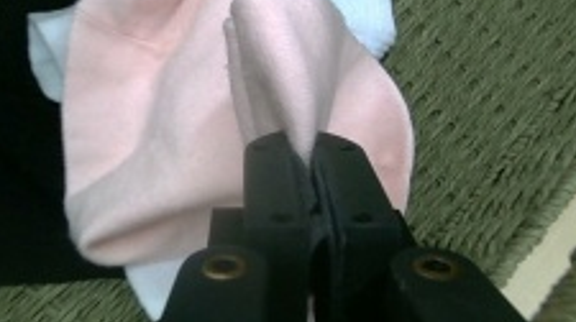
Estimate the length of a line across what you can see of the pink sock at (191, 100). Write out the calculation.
Real size ≈ 10.4 cm
Edge pixels: (64, 131), (373, 58)
Apparent size = √((373 - 64)² + (131 - 58)²) = 318 px
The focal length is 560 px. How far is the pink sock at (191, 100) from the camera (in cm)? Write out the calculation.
Distance from the camera = focal length · real size / apparent size = 560 · 10.4 / 318 = 18.3 cm
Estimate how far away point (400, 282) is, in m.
0.070
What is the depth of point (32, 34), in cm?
21.4
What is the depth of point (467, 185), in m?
0.253
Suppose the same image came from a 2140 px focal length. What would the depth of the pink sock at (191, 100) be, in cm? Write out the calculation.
Distance from the camera = focal length · real size / apparent size = 2140 · 10.4 / 318 = 70.0 cm
